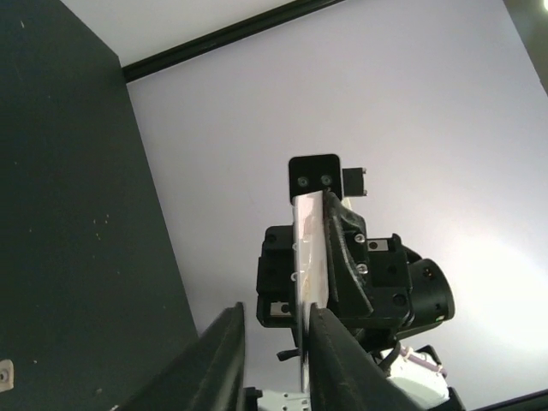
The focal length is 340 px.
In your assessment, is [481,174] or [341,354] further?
[481,174]

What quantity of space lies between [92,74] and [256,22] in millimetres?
417

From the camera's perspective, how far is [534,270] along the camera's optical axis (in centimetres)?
73.7

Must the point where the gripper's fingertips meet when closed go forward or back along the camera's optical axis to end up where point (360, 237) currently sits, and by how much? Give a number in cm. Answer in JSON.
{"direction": "forward", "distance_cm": 11.2}

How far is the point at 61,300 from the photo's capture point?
0.39m

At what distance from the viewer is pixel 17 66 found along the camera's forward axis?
1.459 ft

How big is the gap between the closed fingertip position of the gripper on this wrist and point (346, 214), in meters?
0.10

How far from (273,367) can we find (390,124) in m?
0.63

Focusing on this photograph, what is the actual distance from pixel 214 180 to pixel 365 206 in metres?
0.37

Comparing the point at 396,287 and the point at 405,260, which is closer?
the point at 396,287

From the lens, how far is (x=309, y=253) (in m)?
0.15

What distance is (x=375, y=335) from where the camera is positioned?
11.62 inches

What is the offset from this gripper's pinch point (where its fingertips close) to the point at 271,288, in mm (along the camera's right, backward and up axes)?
(-3, -131, -21)

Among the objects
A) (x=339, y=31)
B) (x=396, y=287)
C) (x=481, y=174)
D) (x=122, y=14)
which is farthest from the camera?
(x=339, y=31)

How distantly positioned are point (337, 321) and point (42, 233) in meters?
0.42

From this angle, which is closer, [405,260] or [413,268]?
[405,260]

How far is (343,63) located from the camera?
828 mm

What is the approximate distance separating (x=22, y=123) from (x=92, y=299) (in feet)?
0.79

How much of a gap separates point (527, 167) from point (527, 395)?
0.50 m

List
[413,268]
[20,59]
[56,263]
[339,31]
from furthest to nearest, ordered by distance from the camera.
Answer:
1. [339,31]
2. [20,59]
3. [56,263]
4. [413,268]

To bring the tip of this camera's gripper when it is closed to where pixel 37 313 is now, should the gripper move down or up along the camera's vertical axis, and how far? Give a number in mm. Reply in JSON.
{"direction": "down", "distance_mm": 77}

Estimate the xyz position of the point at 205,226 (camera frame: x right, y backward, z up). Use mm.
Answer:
(-169, -813, -44)

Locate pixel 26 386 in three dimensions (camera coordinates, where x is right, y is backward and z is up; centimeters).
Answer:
(-23.3, -31.1, -16.7)

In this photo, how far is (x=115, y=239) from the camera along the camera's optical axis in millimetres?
534

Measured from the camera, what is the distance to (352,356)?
6.4 cm

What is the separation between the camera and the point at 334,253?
0.550 ft

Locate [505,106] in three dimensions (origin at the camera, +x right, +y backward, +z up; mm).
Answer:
(543, -783, 239)
